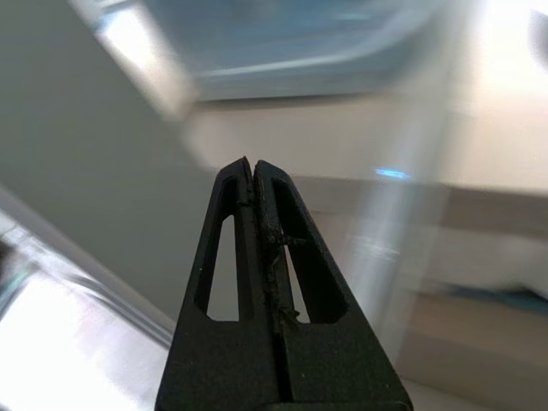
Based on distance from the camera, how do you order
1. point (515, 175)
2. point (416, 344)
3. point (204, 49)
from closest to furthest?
point (515, 175) < point (204, 49) < point (416, 344)

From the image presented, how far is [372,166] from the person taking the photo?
0.54 meters

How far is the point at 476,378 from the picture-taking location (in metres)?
0.99

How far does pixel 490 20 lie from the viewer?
58.5 centimetres

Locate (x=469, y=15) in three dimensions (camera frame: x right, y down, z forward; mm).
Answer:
(224, -221, 591)

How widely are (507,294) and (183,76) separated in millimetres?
654

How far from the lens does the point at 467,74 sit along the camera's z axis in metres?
0.56

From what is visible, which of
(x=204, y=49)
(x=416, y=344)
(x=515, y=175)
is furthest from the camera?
(x=416, y=344)

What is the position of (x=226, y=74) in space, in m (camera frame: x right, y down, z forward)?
(-0.068, -0.180, 0.658)

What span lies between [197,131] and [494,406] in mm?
876

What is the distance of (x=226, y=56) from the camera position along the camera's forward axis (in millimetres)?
687

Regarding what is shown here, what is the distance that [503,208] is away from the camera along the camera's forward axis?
0.50 m

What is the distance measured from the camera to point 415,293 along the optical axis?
37.10 inches

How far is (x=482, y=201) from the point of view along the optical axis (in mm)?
497

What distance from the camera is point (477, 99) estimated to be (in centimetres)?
53.3

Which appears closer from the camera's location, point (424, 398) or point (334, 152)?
point (334, 152)

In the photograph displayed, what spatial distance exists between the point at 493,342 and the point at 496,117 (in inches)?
19.66

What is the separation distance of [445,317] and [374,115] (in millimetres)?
495

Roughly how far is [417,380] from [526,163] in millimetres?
794

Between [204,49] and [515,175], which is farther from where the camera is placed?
[204,49]

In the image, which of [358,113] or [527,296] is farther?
[527,296]

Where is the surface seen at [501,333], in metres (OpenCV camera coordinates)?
(0.378, 0.215, 0.866)

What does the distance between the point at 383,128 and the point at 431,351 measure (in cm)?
58.2
